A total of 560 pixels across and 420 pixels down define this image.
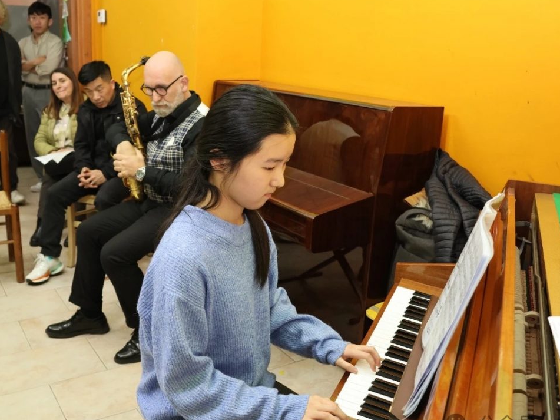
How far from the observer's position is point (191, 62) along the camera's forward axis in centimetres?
349

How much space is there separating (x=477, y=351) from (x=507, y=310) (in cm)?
10

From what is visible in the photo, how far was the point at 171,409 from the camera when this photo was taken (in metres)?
1.16

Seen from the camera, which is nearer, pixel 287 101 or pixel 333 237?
pixel 333 237

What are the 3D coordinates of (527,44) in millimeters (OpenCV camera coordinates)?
(984, -658, 2226)

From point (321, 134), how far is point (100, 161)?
1.43 meters

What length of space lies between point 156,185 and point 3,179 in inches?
55.3

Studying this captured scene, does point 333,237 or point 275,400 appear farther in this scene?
point 333,237

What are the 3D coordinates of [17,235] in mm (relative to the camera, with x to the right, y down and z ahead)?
(-1492, 148, 3302)

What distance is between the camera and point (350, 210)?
2.35 meters

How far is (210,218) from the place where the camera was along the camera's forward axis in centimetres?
119

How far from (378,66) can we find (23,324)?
2176mm

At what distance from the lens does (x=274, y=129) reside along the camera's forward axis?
1177mm

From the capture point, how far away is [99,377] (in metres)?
2.43

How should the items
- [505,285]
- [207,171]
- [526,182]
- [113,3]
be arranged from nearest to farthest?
[505,285] → [207,171] → [526,182] → [113,3]

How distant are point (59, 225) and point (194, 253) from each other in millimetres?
2527

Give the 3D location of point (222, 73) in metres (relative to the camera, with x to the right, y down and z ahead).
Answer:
(-0.36, -0.85, 3.56)

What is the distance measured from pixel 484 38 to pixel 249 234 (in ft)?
5.35

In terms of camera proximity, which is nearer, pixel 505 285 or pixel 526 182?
pixel 505 285

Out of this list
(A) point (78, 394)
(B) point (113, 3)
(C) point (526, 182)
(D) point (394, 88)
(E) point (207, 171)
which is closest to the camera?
(E) point (207, 171)

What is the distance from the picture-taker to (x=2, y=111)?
14.9 ft

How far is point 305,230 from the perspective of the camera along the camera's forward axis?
2.29 metres

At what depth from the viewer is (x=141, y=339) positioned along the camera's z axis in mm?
1182
